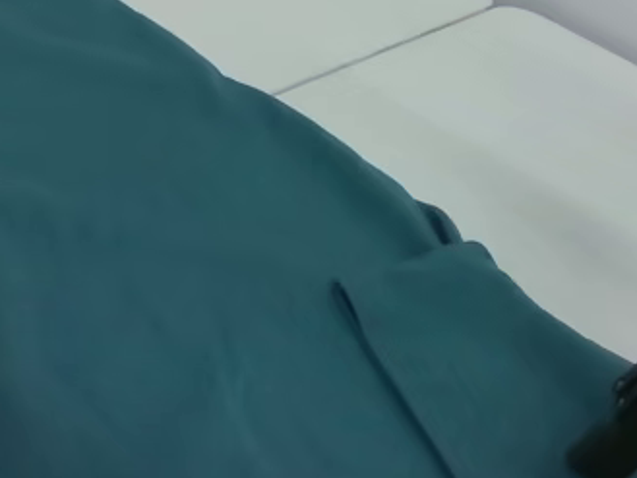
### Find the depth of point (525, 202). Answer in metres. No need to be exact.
0.61 metres, roughly.

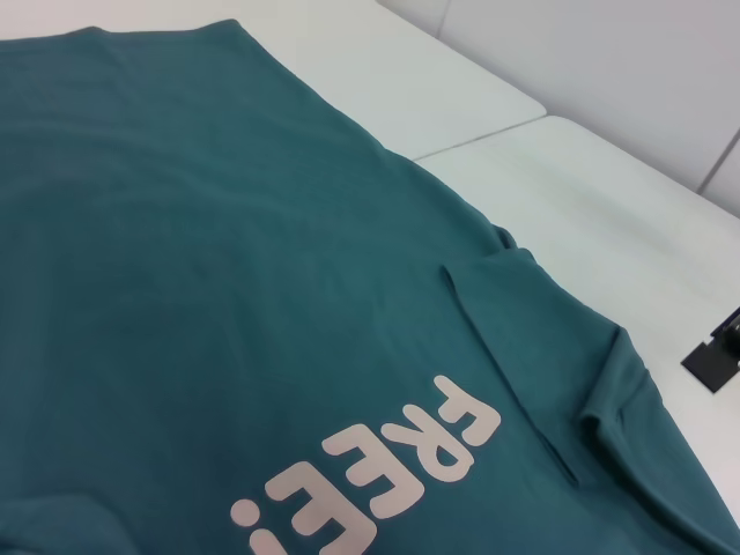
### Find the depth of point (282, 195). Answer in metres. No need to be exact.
0.53 metres, roughly.

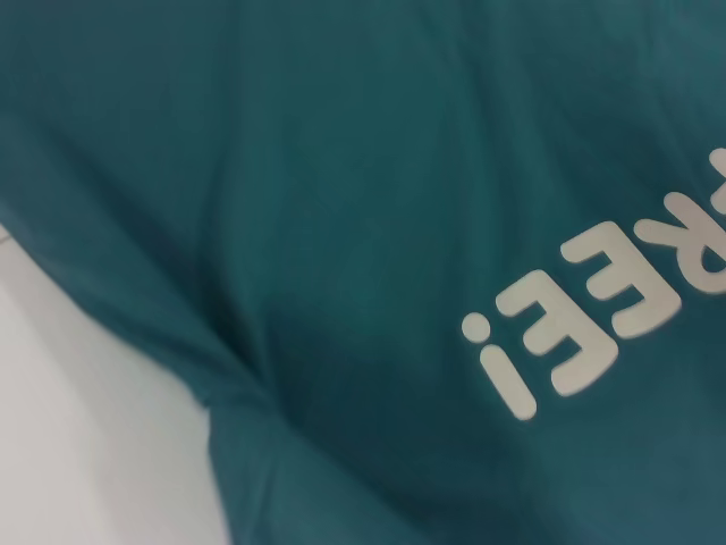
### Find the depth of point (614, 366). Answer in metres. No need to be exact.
0.31 metres, roughly.

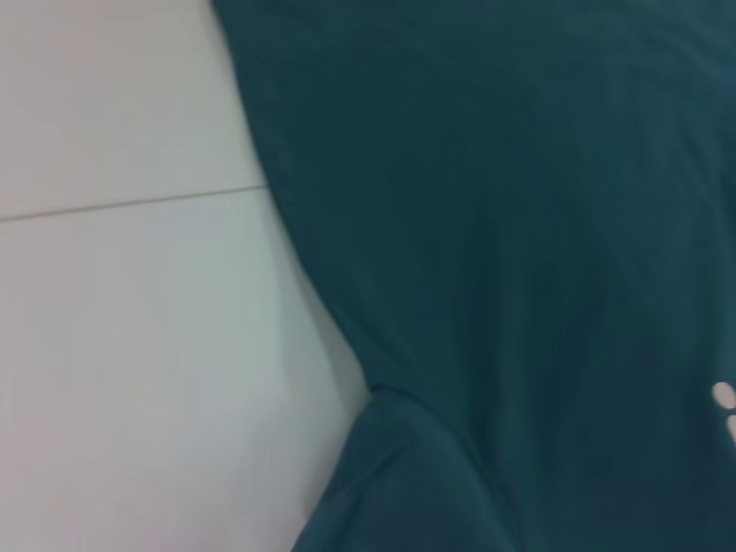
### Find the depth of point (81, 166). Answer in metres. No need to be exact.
0.36 metres, roughly.

